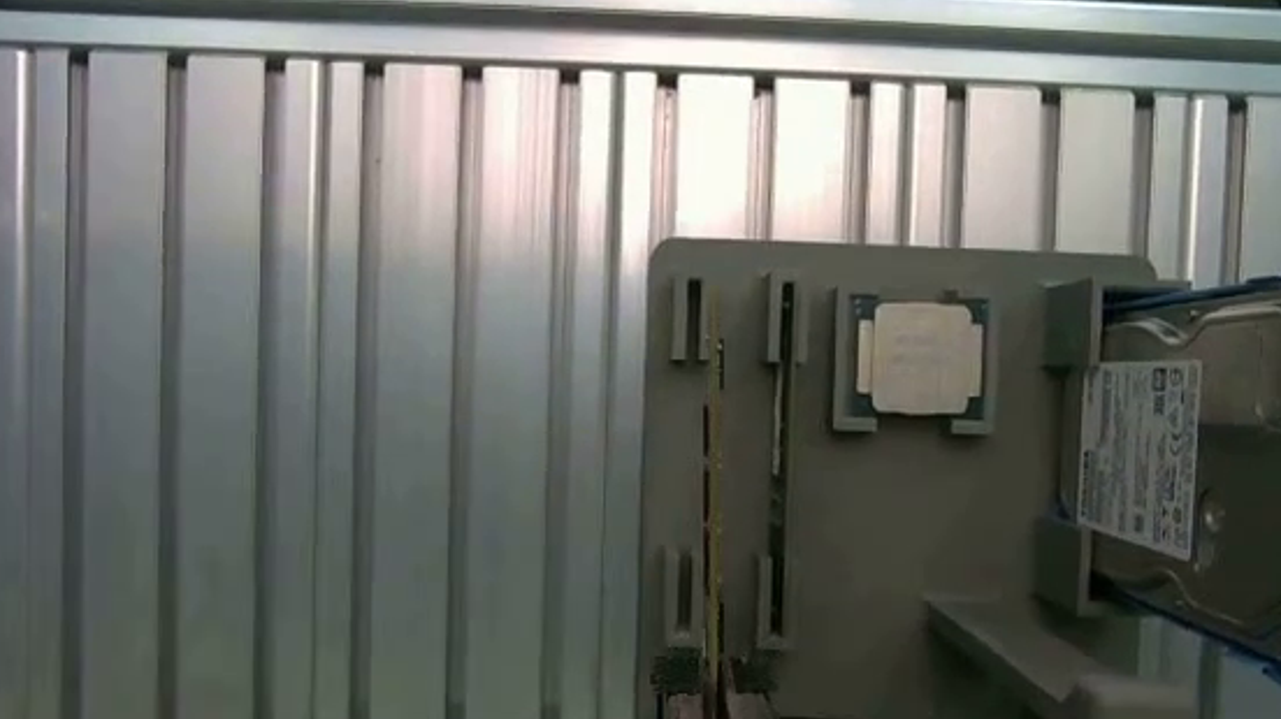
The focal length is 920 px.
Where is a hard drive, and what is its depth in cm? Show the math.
Pixel: (1233, 483)
Opposite edges: (1234, 293), (1234, 643)
Size in the image = 643 - 293 = 350 px
Actual size ≈ 10.2 cm
Distance from the camera = focal length · actual size / size in the image = 920 · 10.2 / 350 = 26.8 cm
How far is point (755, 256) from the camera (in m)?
0.37
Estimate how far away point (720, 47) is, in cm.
37.4
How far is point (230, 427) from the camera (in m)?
0.37
